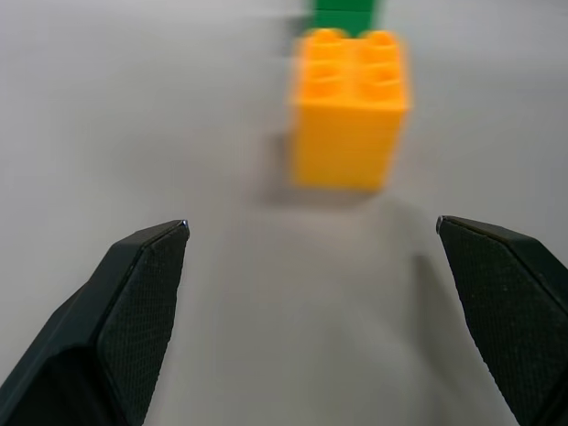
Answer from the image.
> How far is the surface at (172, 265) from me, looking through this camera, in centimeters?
Around 8.7 centimeters.
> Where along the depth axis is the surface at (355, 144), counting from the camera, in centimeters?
Roughly 11.5 centimeters.
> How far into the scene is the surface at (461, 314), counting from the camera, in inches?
Around 3.9 inches.
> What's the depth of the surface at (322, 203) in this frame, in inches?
Estimated at 4.9 inches.
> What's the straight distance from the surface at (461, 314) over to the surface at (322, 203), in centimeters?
Best guess: 5.4 centimeters.
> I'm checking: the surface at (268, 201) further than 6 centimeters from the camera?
yes
